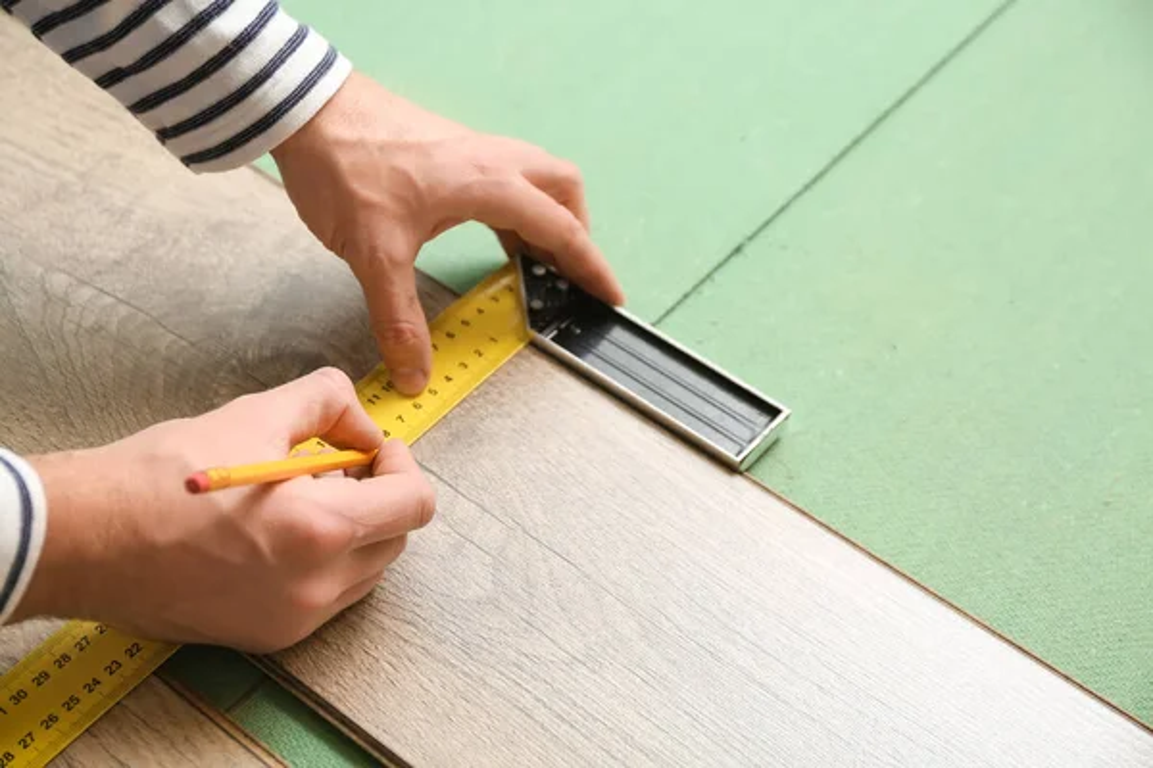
Measured from the camera, the yellow pencil at pixel column 275, row 471 is seventy-two centimetres away.
